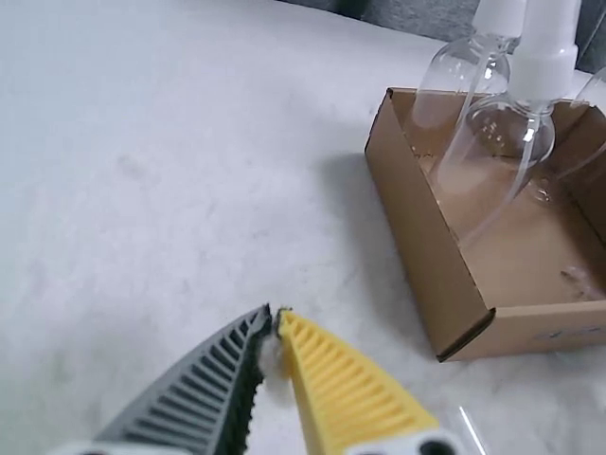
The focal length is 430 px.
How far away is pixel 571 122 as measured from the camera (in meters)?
0.31

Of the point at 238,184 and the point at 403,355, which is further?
the point at 238,184

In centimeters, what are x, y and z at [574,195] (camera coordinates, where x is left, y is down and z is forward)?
(-20.0, -2.4, 31.8)

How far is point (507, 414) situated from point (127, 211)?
0.22 meters

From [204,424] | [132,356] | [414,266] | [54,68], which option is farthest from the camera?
[54,68]

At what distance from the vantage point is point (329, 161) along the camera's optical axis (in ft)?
0.97

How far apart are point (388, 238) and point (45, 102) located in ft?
0.78

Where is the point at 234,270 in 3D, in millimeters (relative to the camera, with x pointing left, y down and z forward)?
(37, 23, 229)

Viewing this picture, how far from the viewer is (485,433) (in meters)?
0.20

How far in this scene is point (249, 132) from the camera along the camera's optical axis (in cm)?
29.9

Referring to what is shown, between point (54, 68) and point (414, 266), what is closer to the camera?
point (414, 266)

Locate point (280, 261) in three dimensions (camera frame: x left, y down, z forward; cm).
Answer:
(1.3, 1.8, 23.8)

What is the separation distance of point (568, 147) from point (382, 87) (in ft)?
0.49

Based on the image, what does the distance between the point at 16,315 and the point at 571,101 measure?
1.156 feet

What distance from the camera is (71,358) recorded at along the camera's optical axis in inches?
7.36

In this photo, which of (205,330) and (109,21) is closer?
(205,330)

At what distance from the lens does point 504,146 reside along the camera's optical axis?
0.637 feet

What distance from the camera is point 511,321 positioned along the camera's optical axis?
7.21 inches

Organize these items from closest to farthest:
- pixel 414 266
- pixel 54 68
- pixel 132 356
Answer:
pixel 132 356 < pixel 414 266 < pixel 54 68

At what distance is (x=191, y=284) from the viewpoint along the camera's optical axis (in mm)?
219

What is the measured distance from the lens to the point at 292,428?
0.614 ft

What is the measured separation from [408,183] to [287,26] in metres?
0.24

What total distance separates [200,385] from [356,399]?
34 mm
